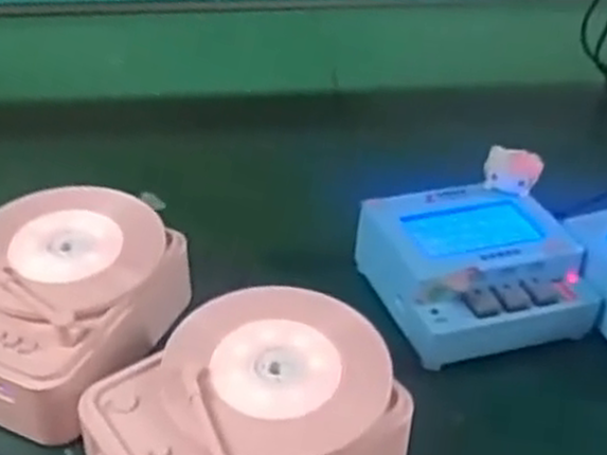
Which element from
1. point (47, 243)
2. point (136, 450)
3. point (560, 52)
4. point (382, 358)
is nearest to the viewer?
point (136, 450)

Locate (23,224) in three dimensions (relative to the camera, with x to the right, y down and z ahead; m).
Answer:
(-0.150, -0.001, 0.444)

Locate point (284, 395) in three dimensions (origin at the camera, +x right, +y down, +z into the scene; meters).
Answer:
(-0.008, 0.073, 0.365)

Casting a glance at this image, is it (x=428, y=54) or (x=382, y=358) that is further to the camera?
(x=428, y=54)

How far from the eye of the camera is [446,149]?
0.68 m

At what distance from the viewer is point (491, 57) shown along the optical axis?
72.3 cm

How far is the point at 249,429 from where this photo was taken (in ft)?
1.15

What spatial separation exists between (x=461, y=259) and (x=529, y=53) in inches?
13.72

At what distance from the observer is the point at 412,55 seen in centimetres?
72.4

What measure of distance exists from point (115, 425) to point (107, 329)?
0.06m

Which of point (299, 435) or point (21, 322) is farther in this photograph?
point (21, 322)

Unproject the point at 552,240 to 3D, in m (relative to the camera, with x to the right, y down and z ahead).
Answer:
(0.136, 0.007, 0.460)

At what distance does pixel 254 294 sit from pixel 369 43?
38.5 centimetres

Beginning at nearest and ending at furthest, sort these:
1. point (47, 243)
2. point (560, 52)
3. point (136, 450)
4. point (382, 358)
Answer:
1. point (136, 450)
2. point (382, 358)
3. point (47, 243)
4. point (560, 52)

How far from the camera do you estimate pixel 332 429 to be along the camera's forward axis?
1.160ft

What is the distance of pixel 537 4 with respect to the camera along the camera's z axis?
0.73 m

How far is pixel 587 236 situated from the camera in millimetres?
463

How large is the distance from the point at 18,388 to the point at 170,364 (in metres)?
0.07

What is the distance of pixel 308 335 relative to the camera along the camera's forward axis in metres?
0.39

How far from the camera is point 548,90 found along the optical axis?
2.366 ft

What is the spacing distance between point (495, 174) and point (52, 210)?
0.25 metres

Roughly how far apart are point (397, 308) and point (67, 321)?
0.570 feet
